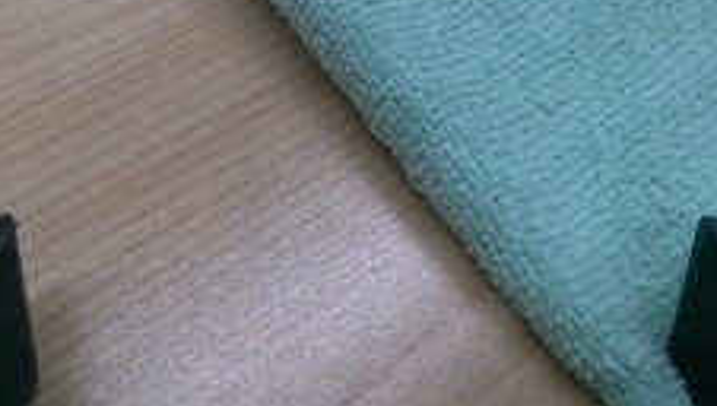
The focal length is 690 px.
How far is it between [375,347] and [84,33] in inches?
2.94

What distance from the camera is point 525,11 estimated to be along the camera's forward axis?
0.370ft

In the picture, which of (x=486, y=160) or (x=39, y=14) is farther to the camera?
(x=39, y=14)

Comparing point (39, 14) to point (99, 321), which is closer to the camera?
point (99, 321)

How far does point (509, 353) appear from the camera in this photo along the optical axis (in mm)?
100

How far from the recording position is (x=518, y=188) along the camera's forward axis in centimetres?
9.8

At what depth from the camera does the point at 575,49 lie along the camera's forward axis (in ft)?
0.364

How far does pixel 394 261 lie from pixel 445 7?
4.0 cm

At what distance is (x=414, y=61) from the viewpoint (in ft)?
0.342

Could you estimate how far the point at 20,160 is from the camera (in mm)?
107

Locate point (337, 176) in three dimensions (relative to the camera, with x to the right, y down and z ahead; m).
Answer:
(-0.003, -0.004, 0.111)

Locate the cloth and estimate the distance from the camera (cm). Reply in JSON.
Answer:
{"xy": [648, 80], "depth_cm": 11.0}

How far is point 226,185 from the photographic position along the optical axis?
4.26 inches

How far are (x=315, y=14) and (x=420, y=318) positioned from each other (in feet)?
0.159

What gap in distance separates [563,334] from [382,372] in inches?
0.98

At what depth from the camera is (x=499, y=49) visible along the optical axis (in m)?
0.109

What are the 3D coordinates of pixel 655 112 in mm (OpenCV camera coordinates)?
(44, -13, 108)
